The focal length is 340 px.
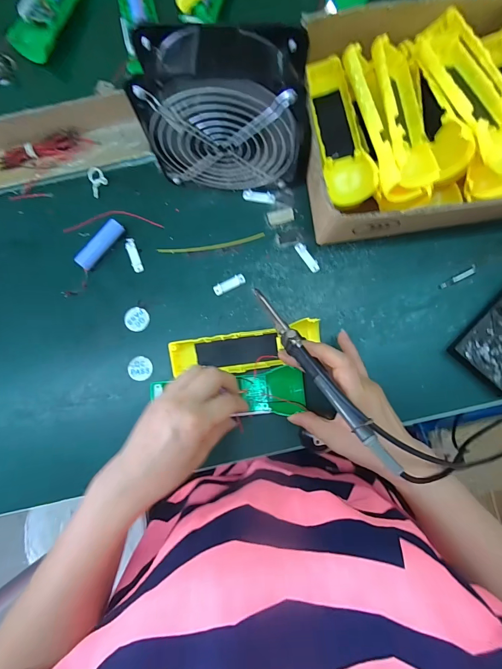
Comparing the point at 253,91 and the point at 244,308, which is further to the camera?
the point at 244,308

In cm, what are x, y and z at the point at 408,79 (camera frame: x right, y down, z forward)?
(16.8, -27.2, 36.0)

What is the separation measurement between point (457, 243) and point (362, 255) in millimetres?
113

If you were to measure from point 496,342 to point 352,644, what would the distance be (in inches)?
12.91

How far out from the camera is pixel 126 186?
0.421 metres

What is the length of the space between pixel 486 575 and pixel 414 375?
0.180m

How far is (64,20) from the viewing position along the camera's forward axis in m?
0.461

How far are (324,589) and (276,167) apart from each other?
362 mm

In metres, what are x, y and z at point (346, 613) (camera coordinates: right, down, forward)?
(0.051, 0.150, 0.181)

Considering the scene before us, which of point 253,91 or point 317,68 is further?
point 317,68

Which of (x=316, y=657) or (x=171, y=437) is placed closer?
(x=316, y=657)

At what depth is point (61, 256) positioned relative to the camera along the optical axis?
39.9 cm

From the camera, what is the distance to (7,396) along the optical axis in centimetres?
39.5

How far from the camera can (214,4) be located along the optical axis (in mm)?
446

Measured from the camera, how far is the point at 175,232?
0.406 m

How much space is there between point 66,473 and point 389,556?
350 millimetres

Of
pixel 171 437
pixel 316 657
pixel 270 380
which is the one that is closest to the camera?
pixel 316 657

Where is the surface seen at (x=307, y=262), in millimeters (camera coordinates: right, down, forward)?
(65, -84, 393)

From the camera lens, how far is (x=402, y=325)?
14.97 inches

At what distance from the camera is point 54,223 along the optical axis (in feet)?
1.335

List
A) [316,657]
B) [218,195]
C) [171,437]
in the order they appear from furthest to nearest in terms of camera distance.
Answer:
[218,195]
[171,437]
[316,657]

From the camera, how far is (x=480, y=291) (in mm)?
382

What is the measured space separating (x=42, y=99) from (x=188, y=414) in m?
0.538
